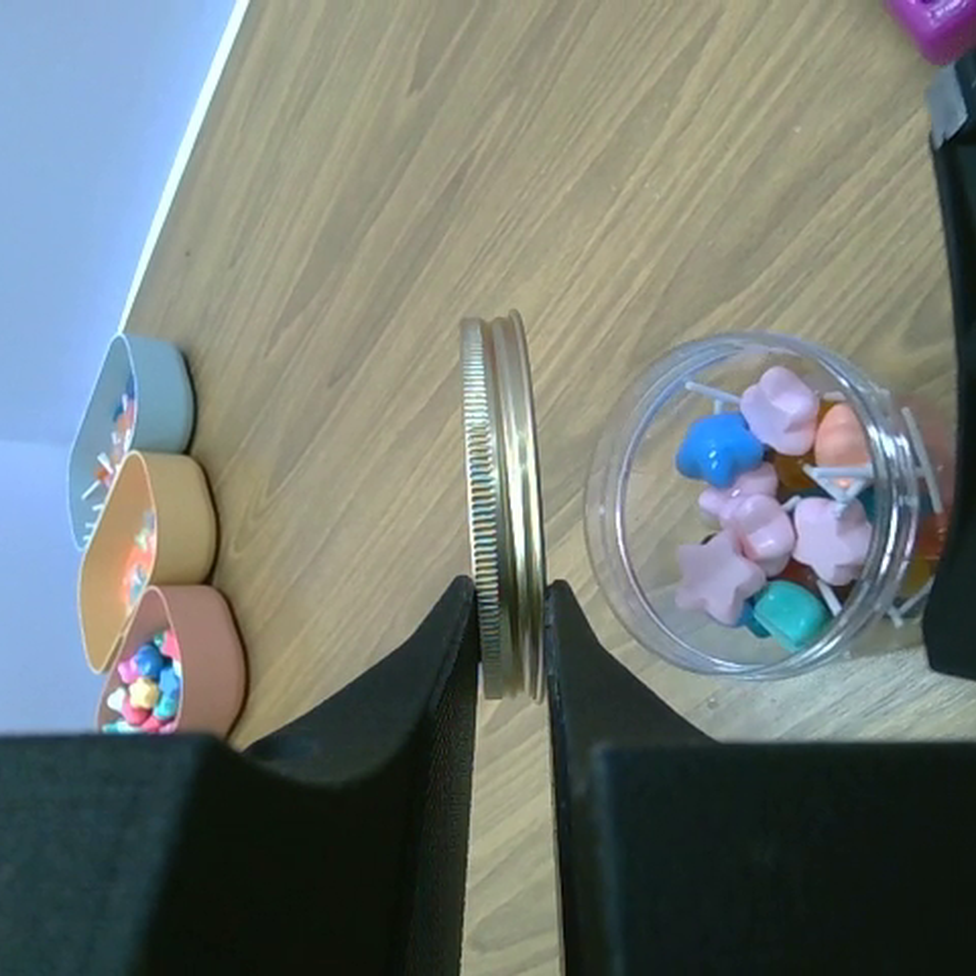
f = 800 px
Horizontally speaking, is the jar @ (643,509) right of the tool tip?
(1) Yes (2) No
1
How far in front of the end effector tip, along its axis, is the jar @ (643,509)?
(1) 95 mm (2) 246 mm (3) 153 mm
1
From fingertips to the round shiny lid @ (503,468), what's the distance?
(1) 61 mm (2) 28 mm
2
